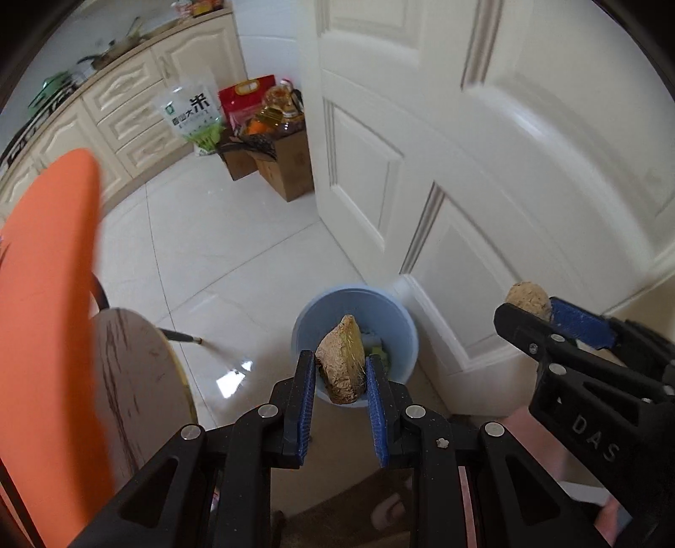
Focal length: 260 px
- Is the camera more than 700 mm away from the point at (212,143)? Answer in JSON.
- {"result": true}
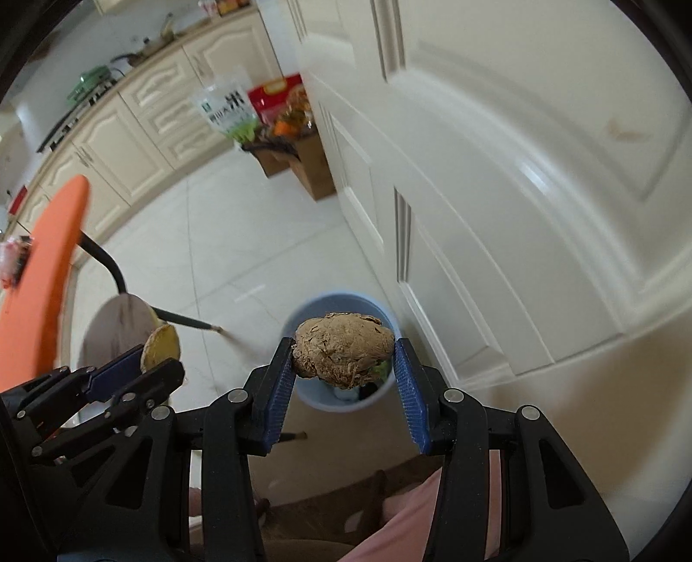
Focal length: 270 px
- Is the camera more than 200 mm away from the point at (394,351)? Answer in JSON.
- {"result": false}
